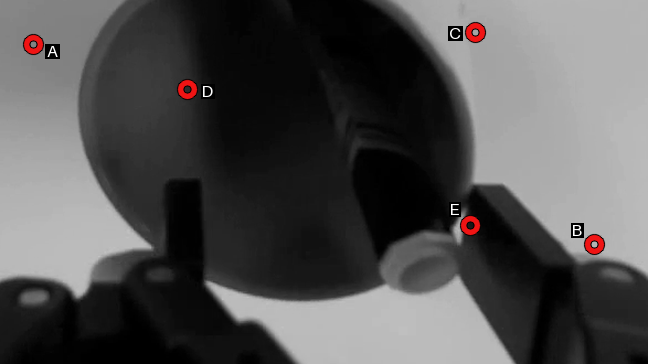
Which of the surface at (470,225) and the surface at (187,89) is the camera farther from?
As for the surface at (470,225) and the surface at (187,89), the farther away is the surface at (187,89).
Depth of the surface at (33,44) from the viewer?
From the lens, the surface at (33,44) is about 31.8 cm away.
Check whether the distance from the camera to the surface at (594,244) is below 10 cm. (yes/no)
no
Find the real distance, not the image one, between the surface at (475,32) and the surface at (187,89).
The surface at (187,89) lies at a distance from the surface at (475,32) of about 11.6 cm.
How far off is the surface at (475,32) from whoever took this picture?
In camera coordinates, the surface at (475,32) has a depth of 28.6 cm.
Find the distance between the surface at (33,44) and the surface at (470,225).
Measured point to point, the surface at (33,44) and the surface at (470,225) are 21.8 cm apart.
